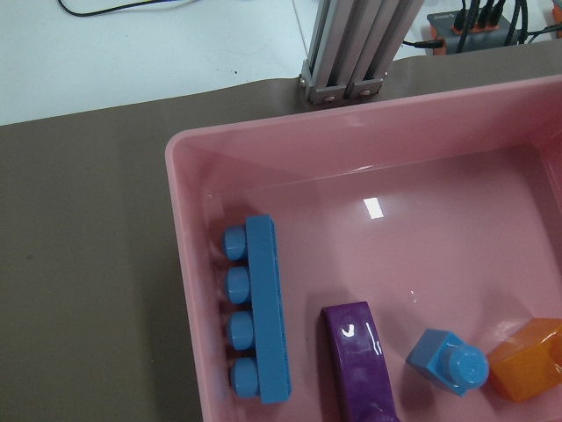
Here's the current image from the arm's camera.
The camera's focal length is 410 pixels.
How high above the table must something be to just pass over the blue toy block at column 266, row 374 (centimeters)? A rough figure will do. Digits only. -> 3
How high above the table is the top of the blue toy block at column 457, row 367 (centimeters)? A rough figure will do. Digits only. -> 6
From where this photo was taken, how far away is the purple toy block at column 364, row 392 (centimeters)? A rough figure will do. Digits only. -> 27
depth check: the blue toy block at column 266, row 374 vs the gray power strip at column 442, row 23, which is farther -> gray power strip
